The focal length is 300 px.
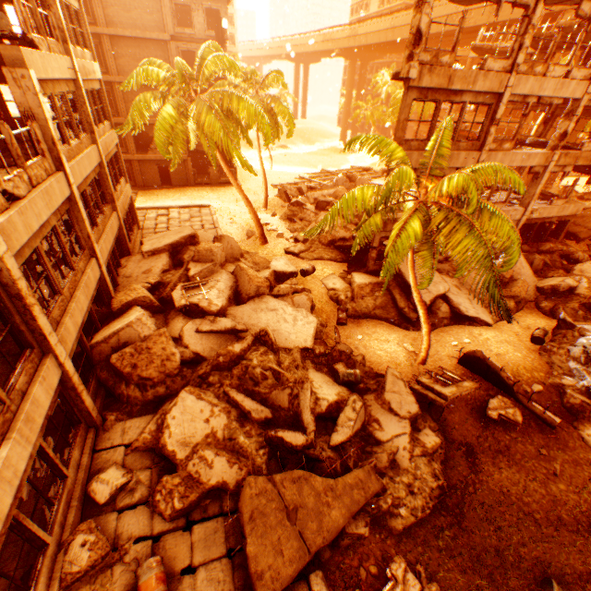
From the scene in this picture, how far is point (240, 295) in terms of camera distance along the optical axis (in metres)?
13.6

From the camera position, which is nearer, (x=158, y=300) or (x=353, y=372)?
(x=353, y=372)

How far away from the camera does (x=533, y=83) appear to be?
42.7ft

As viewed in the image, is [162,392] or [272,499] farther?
[162,392]

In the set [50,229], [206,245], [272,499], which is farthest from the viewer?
[206,245]

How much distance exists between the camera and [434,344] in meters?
13.4

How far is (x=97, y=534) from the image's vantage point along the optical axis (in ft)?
22.5

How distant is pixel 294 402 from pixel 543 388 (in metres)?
10.4

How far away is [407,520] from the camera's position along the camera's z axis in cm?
821

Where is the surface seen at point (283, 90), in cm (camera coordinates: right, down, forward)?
(-314, -5152, 7444)

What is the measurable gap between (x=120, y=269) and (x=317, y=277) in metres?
10.3

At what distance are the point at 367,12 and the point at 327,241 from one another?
276ft

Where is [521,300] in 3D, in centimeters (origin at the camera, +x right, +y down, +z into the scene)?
(1220, 27, 1596)

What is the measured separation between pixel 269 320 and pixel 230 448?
5588 mm

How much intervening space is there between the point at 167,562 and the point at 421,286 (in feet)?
33.7

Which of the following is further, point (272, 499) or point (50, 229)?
point (50, 229)

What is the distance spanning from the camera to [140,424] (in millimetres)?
9141

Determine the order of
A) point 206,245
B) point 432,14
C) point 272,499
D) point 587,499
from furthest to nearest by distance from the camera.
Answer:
point 432,14
point 206,245
point 587,499
point 272,499

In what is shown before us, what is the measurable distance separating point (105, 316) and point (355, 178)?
27.7 metres

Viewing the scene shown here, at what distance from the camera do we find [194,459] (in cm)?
804

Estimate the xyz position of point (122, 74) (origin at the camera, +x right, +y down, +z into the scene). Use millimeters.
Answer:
(-14996, -19155, 25594)

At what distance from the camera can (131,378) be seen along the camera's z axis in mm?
9547

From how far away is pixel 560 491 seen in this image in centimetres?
879
